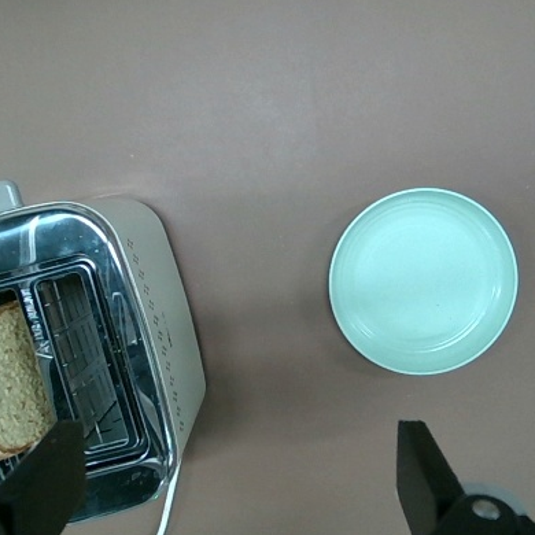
Looking through the camera, the toaster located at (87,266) is about 396 mm away.
Looking through the camera, the blue plate located at (425,269) is about 572 mm away.
In this image, the toaster sits on the gripper's left.
In the wrist view, the vertical jog that puts the tool tip in line with the toaster is 15 mm up.
Centering the tool tip on the blue plate located at (425,269) calls for a sideways translation of 171 mm right.
